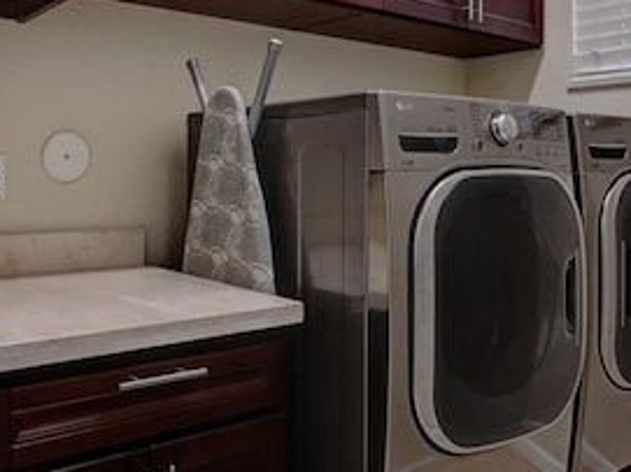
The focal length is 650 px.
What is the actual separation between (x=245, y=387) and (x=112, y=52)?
102 cm

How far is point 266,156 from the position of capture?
5.08 feet

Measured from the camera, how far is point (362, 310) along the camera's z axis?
4.43ft

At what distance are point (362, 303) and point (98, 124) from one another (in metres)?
0.90

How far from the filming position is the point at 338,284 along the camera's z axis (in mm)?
1397

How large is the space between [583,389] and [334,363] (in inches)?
31.0

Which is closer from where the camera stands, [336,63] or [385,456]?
[385,456]

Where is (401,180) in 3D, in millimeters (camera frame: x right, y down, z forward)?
(156, -114, 1324)

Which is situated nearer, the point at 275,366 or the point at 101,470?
the point at 101,470

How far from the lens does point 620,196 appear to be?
6.41ft

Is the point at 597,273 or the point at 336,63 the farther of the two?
the point at 336,63

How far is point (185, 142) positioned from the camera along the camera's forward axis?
1.92 meters

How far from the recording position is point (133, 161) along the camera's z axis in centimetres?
180

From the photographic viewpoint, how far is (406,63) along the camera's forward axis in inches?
103

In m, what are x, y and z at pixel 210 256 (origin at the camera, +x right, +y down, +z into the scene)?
(-0.27, 0.05, 1.60)

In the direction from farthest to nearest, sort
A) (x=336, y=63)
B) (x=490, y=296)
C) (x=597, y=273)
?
(x=336, y=63)
(x=597, y=273)
(x=490, y=296)

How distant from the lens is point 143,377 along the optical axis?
1.12m

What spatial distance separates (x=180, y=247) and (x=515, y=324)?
35.6 inches

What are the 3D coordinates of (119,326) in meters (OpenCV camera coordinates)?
(-0.34, 0.16, 1.09)

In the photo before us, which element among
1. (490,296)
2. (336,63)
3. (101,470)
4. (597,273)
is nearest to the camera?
(101,470)

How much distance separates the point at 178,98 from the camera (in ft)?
6.21

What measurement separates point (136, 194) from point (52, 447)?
0.93m

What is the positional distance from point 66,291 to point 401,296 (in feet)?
2.33
